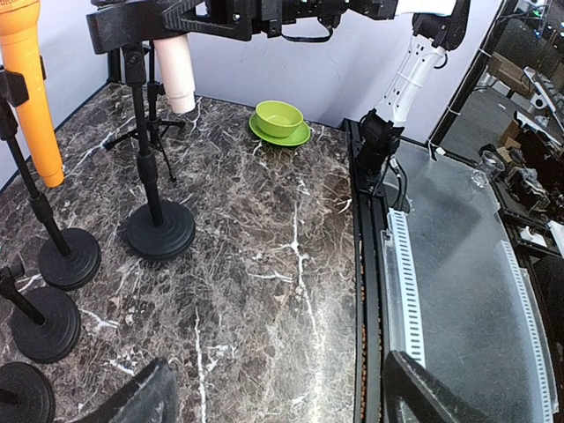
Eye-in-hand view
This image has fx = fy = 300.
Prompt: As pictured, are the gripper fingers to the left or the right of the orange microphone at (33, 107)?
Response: Right

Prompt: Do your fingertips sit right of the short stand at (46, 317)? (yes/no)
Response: Yes

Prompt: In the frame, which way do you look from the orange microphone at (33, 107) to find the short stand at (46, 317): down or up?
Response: Down

